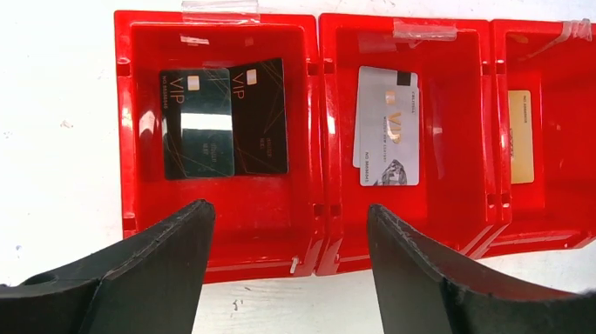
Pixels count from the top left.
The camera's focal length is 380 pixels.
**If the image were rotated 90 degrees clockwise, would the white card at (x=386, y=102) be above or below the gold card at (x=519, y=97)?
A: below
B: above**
B

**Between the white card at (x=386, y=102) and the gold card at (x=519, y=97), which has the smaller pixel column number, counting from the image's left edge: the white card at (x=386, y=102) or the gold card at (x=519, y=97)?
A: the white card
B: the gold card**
A

